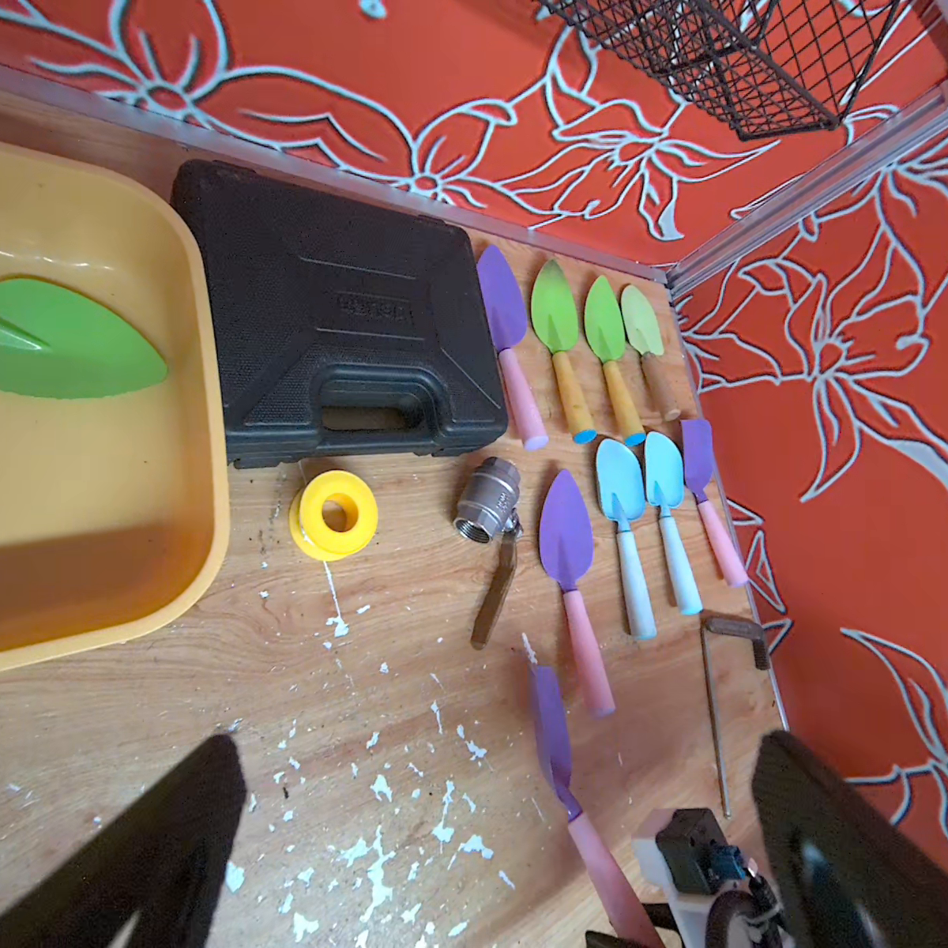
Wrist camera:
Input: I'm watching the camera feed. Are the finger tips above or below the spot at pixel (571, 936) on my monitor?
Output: above
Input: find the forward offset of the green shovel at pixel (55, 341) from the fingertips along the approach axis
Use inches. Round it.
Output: 10 inches
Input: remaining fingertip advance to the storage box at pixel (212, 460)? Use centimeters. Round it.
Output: 20 centimeters
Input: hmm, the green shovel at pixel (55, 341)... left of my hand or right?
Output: left
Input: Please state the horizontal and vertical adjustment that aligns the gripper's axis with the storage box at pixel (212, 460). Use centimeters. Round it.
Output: left: 16 centimeters and down: 5 centimeters
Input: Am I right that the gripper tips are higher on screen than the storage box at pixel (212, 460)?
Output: no
